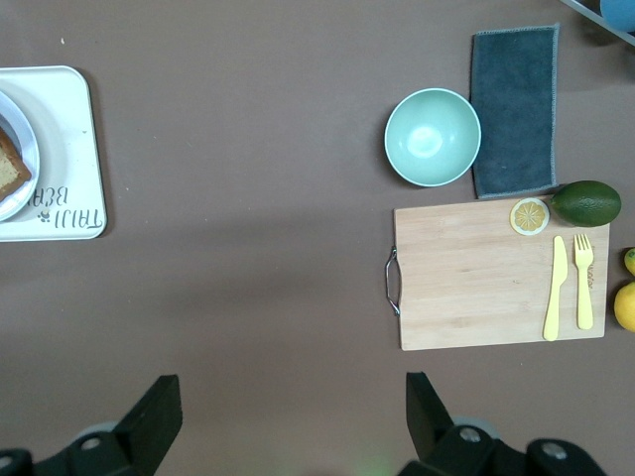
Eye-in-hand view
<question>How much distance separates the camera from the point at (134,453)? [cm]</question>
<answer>11.2 centimeters.</answer>
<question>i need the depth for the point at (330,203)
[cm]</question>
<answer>60.1 centimeters.</answer>
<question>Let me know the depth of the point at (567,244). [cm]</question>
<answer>59.1 centimeters.</answer>
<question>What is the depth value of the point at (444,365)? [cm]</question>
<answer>64.0 centimeters.</answer>
